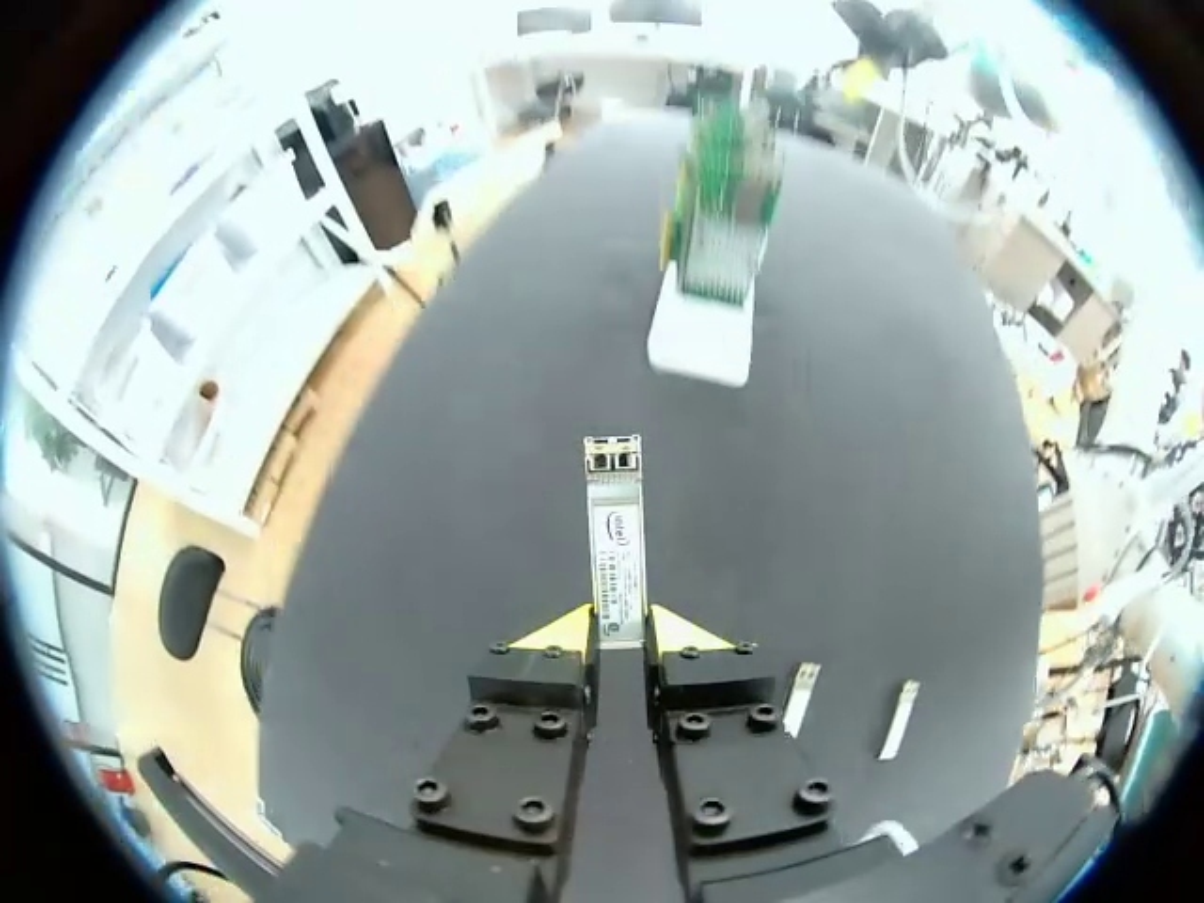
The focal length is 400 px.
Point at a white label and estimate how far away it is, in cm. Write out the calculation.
Position in the image: (616, 522)
Edge pixels: (595, 575), (642, 575)
Apparent size = 642 - 595 = 47 px
Real size: about 1.3 cm
Depth = focal length * real size / apparent size = 400 * 1.3 / 47 = 11.1 cm
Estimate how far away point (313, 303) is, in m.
1.18
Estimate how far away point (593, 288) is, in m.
0.33
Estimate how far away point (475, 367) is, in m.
0.30
